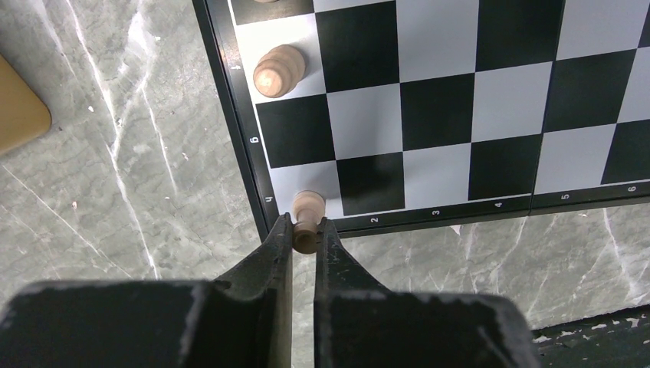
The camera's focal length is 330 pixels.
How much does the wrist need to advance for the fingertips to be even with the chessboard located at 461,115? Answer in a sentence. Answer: The approach-axis offset between the TCP and the chessboard located at 461,115 is 3.7 centimetres.
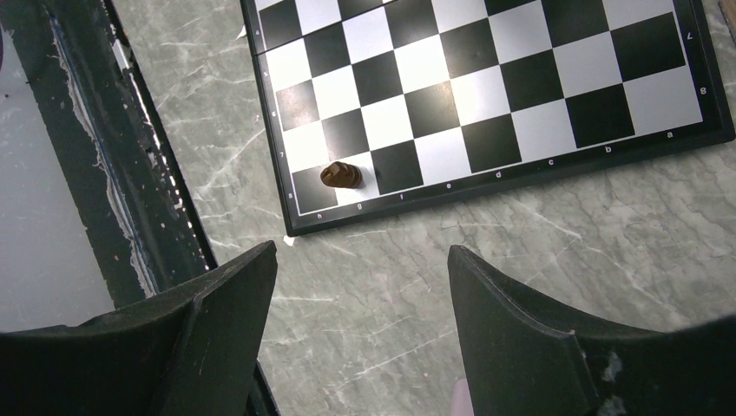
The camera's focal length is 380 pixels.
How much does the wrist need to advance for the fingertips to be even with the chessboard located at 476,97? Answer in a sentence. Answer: The approach-axis offset between the TCP and the chessboard located at 476,97 is 12.7 centimetres.
